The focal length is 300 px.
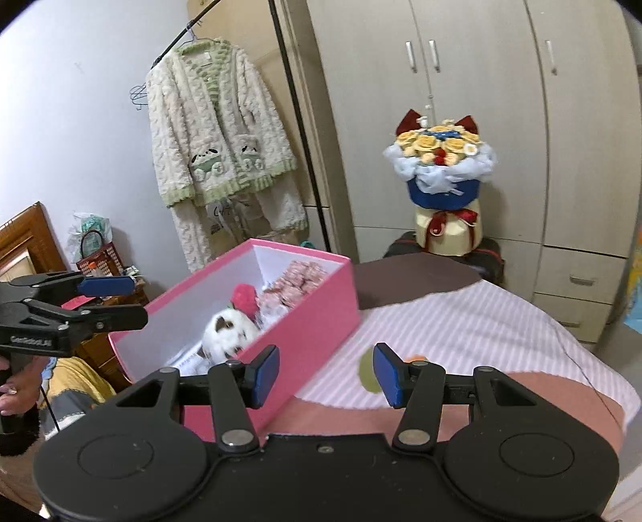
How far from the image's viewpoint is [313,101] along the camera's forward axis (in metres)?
1.063

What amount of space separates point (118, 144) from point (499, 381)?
1691 mm

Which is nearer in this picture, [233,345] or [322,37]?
[233,345]

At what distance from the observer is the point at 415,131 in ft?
2.150

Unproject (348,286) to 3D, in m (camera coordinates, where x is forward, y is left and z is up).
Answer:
(0.387, -0.031, -0.002)

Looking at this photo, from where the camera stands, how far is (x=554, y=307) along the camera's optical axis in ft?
2.780

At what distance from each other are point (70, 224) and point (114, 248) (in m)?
0.290

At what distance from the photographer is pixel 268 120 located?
103.9cm

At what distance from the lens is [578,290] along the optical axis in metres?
0.758

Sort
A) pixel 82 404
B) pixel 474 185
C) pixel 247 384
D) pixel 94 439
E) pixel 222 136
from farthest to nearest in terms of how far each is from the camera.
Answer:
pixel 222 136 > pixel 82 404 > pixel 474 185 > pixel 247 384 > pixel 94 439

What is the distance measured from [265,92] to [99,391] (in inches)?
53.26

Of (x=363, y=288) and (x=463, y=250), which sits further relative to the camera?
(x=463, y=250)

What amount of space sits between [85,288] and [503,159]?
0.973 metres

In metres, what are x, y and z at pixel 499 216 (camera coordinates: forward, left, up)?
(0.816, -0.557, 0.215)

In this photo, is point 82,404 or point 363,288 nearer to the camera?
point 363,288

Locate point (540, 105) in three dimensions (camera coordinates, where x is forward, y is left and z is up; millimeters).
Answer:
(554, -603, 499)

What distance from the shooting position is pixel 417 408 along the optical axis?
0.226 ft

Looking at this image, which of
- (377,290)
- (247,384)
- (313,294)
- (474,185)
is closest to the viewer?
(247,384)

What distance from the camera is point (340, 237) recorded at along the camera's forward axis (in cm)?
138.9

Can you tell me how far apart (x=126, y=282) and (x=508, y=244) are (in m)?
1.005

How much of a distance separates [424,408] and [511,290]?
1.065 meters

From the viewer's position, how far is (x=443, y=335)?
37.1 cm

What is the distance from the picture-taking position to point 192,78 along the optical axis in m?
0.814
